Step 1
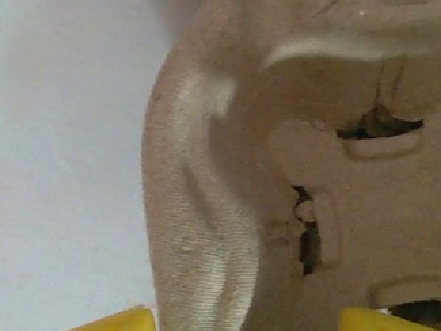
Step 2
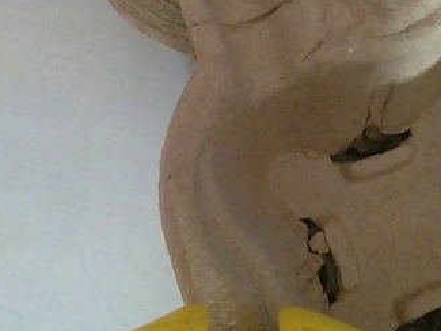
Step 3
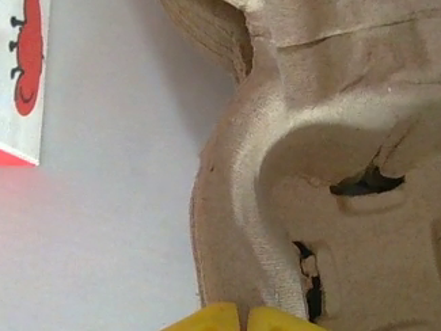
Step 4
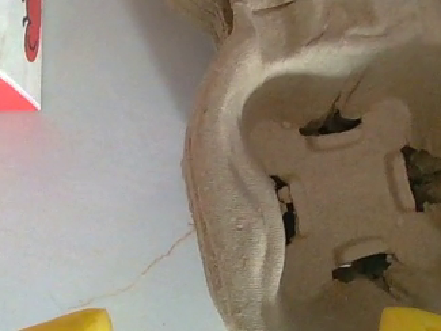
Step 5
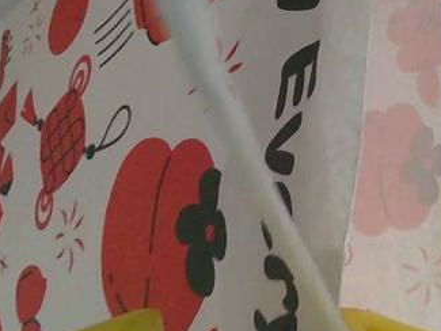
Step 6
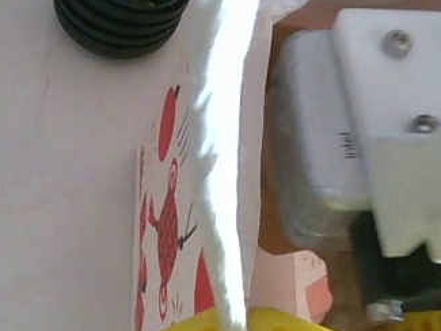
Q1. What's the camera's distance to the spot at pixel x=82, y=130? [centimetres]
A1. ~36 cm

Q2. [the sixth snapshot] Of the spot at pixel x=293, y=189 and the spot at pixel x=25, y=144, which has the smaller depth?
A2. the spot at pixel x=293, y=189

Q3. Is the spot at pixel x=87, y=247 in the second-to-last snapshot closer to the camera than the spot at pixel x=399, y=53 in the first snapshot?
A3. no

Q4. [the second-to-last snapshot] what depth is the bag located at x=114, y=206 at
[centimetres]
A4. ~16 cm

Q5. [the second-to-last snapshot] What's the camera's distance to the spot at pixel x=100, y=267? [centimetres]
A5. ~16 cm

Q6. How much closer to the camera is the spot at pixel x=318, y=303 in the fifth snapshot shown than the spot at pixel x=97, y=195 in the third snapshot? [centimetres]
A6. 10 cm

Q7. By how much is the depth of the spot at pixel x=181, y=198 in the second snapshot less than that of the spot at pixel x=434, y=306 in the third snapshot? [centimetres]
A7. 5 cm

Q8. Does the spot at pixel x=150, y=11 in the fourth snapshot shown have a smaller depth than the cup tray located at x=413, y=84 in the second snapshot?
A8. no

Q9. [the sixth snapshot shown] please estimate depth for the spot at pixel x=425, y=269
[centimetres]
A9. ~10 cm

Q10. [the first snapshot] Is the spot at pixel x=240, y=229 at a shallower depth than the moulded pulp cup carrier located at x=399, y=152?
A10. yes

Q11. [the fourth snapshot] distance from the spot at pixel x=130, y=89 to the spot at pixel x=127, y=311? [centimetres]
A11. ~8 cm

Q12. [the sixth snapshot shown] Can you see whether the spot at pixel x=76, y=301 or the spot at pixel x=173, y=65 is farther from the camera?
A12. the spot at pixel x=173, y=65

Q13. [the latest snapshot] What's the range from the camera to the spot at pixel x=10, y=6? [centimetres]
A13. ~37 cm

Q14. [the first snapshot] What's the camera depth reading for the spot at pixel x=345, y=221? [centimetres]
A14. ~13 cm

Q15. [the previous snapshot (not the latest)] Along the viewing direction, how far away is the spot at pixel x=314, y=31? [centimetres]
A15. ~10 cm

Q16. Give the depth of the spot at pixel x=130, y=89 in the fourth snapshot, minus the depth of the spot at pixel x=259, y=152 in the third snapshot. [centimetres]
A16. 9 cm

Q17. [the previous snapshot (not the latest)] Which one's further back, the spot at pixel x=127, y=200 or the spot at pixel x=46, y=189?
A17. the spot at pixel x=46, y=189

